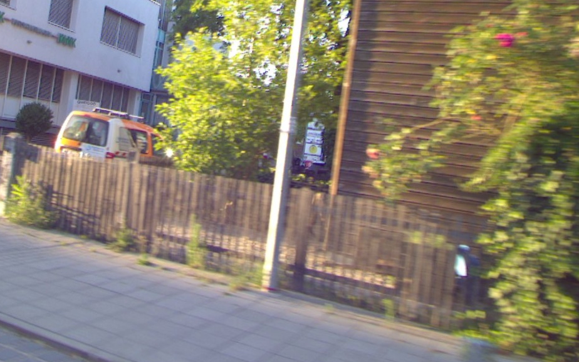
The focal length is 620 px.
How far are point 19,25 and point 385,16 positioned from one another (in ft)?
62.3

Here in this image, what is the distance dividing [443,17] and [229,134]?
4893mm

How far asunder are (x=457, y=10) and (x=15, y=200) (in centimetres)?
629

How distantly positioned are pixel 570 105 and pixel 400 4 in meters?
3.75

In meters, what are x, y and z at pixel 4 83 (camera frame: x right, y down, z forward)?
(-11.76, -3.83, 23.82)

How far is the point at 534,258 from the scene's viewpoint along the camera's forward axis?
562 centimetres

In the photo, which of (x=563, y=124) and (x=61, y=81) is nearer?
(x=563, y=124)

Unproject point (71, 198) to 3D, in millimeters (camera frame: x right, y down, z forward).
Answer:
(-2732, 239, 7465)

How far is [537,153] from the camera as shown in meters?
5.77

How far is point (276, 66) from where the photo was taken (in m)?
11.5

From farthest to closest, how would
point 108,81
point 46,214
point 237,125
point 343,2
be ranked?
point 108,81, point 237,125, point 343,2, point 46,214

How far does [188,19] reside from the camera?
825 inches

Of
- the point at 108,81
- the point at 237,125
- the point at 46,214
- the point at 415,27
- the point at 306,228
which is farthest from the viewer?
the point at 108,81

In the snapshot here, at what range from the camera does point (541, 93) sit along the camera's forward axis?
6.41 meters

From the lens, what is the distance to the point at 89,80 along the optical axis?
29475 mm

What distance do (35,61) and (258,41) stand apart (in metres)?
18.8

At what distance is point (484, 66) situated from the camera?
6003 millimetres

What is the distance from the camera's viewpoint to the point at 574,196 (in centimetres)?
558

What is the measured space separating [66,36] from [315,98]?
18.7 metres

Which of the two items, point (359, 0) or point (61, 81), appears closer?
point (359, 0)

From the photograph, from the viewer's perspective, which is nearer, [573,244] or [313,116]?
[573,244]

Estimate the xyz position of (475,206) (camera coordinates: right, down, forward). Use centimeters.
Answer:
(227, 28, 845)

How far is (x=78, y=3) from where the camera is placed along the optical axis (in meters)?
26.6
